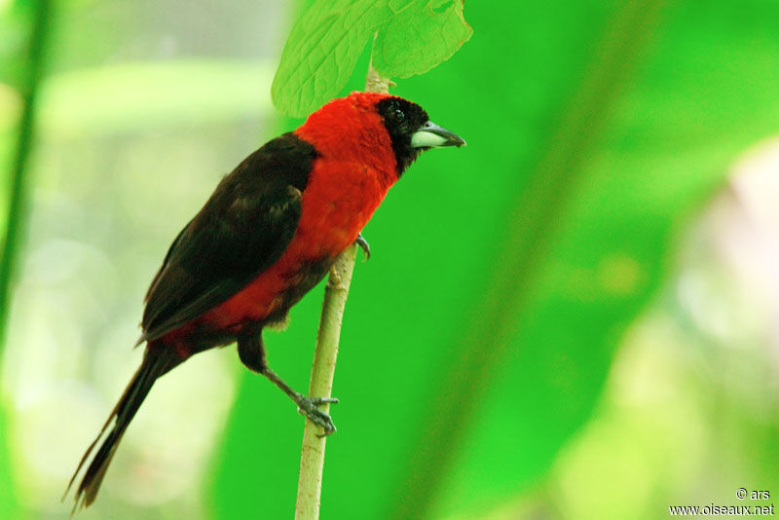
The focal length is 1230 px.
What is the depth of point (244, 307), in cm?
42.5
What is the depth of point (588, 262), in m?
0.46
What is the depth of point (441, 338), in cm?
44.7
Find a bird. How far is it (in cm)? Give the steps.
Pixel: (268, 246)
Edges: (63, 498), (399, 97)
Span in pixels = √((399 - 63)² + (498 - 97)²) = 523 px
Physical span ≈ 17.5 cm
Distance = focal length × physical span / span in pixels = 1230 × 17.5 / 523 = 41.2 cm
